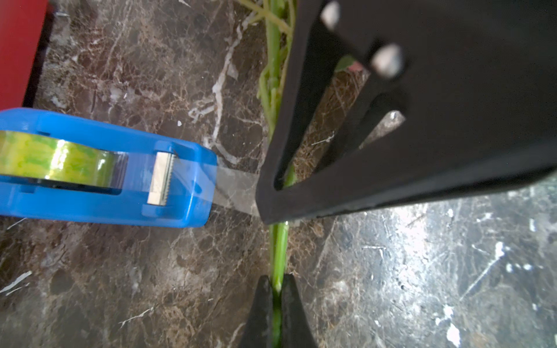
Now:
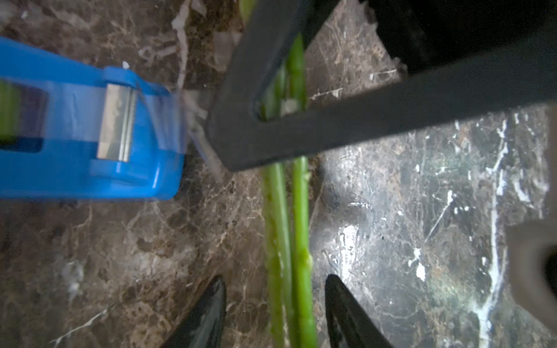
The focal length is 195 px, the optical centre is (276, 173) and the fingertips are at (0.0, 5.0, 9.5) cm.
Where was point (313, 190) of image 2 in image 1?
[324, 229]
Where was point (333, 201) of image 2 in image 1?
[344, 241]
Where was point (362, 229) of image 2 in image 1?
[376, 274]
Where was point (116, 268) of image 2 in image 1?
[161, 276]
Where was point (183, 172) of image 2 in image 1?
[212, 205]
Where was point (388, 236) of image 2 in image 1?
[409, 286]
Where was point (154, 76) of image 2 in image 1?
[197, 130]
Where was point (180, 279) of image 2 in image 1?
[204, 294]
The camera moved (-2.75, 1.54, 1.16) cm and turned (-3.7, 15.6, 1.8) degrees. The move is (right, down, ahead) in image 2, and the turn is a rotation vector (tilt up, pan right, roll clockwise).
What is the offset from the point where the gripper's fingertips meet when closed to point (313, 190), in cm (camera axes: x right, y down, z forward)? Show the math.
In image 1: (324, 229)
Lens distortion: small
With the camera's turn undone = (324, 229) rotated by (3.7, -15.6, -1.8) degrees = (271, 213)
Parallax in x = 271 - 313 = -42 px
Pixels from centre = 271 - 276 = -5 px
Depth = (focal length · move right - pixels from centre · move ahead) / parallax = (195 · (-2.75) - (-5) · 1.16) / (-42) = (-536.25 - (-5.8)) / (-42) = -530.45 / (-42) = 12.6 cm
Right of the camera = (x - centre x) · depth / focal length = (313 - 276) · 12.6 / 195 = 2.4 cm
Down from the camera = (y - centre y) · depth / focal length = (190 - 173) · 12.6 / 195 = 1.1 cm
From the fingertips = (right, down, depth) - fingertips = (2.4, 1.1, 12.6) - (0.0, 5.0, 9.5) = (2.4, -3.9, 3.1) cm
Between the fingers? no
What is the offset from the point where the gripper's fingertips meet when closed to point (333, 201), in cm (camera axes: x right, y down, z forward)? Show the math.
In image 1: (344, 241)
Lens distortion: small
With the camera's turn undone = (344, 241) rotated by (3.7, -15.6, -1.8) degrees = (289, 223)
Parallax in x = 289 - 333 = -44 px
Pixels from centre = 289 - 276 = 13 px
Depth = (focal length · move right - pixels from centre · move ahead) / parallax = (195 · (-2.75) - 13 · 1.16) / (-44) = (-536.25 - 15.08) / (-44) = -551.33 / (-44) = 12.5 cm
Right of the camera = (x - centre x) · depth / focal length = (333 - 276) · 12.5 / 195 = 3.7 cm
Down from the camera = (y - centre y) · depth / focal length = (201 - 173) · 12.5 / 195 = 1.8 cm
From the fingertips = (right, down, depth) - fingertips = (3.7, 1.8, 12.5) - (0.0, 5.0, 9.5) = (3.7, -3.2, 3.0) cm
Between the fingers? no
